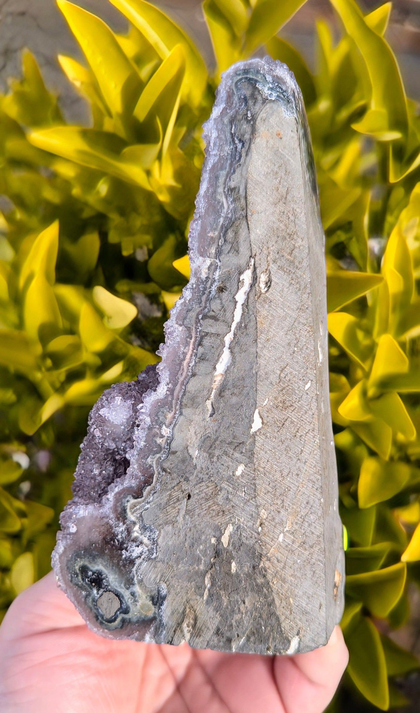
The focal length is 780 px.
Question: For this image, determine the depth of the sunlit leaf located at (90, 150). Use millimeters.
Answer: 315

